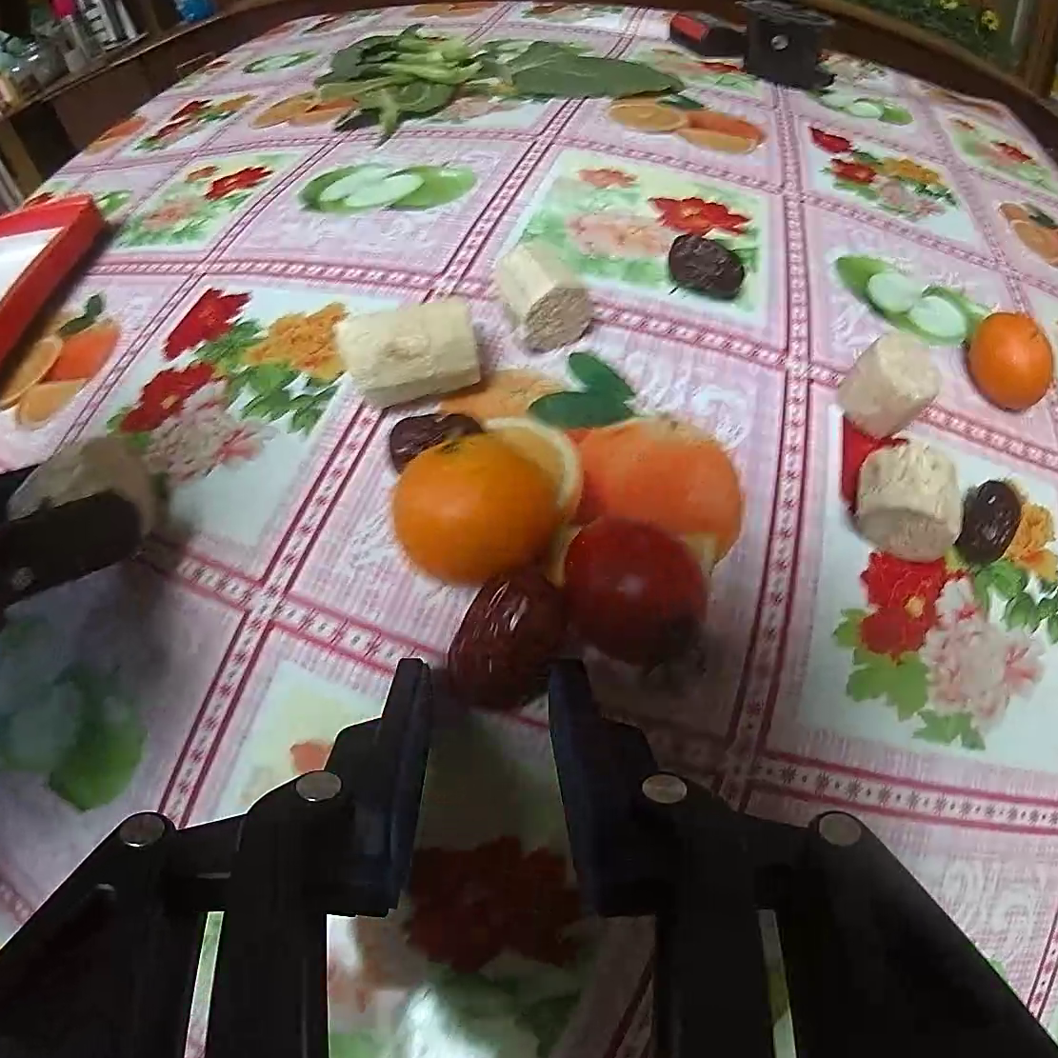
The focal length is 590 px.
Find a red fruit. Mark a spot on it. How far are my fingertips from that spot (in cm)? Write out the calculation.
Where the fingertips would meet: pixel (487, 688), depth ~ 12.9 cm
Red fruit: pixel (635, 587), depth ~ 11.2 cm
Ahead = object depth - fingertip depth = 11.2 - 12.9 = -1.7 cm
Right of the fingertips ~ 2.9 cm
Down from the fingertips ~ -2.5 cm
Total distance = sqrt(ahead**2 + right**2 + down**2) = sqrt((-1.7)**2 + 2.9**2 + (-2.5)**2) = 4.2 cm
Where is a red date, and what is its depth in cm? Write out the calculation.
Location: (507, 619)
Opposite edges: (481, 706), (534, 572)
Apparent span = sqrt((534 - 481)**2 + (706 - 572)**2) = 144 px
Physical span ~ 3.1 cm
Distance = focal length * physical span / apparent span = 590 * 3.1 / 144 = 12.7 cm
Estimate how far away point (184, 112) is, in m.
0.355
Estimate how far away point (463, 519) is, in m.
0.123
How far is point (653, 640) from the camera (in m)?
0.113
